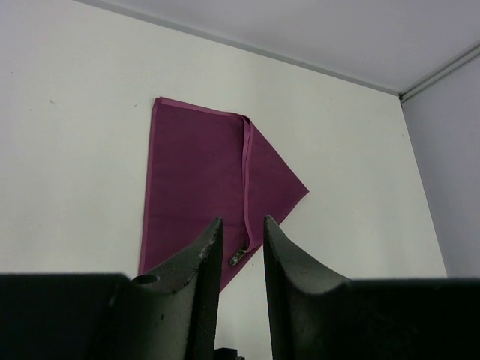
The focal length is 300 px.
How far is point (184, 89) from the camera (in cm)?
59.4
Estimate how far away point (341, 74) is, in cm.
84.8
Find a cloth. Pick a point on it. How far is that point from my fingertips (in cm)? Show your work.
Where the fingertips would meet: at (240, 218), depth ~ 14.9 cm
Cloth: at (214, 168), depth ~ 56.4 cm
Forward = object depth - fingertip depth = 56.4 - 14.9 = 41.5 cm
Right of the fingertips ~ -5.6 cm
Down from the fingertips ~ -4.3 cm
Distance = sqrt(forward**2 + right**2 + down**2) = sqrt(41.5**2 + (-5.6)**2 + (-4.3)**2) = 42.1 cm
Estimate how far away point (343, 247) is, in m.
0.64
